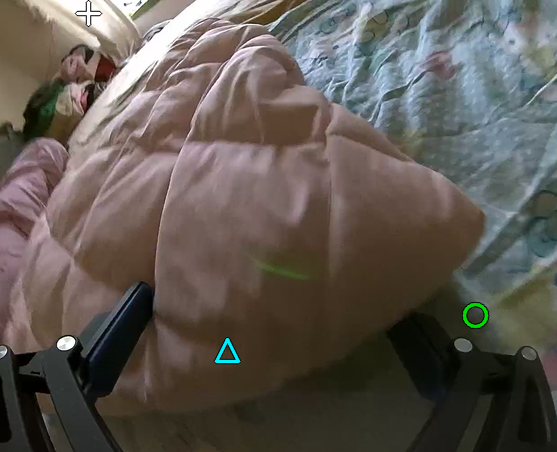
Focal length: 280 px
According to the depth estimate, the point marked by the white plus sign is 52.5 in from the camera.
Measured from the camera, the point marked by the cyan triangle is 3.3 in away.
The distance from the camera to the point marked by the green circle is 3.6 in.
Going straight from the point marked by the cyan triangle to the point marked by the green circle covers 3.9 in.
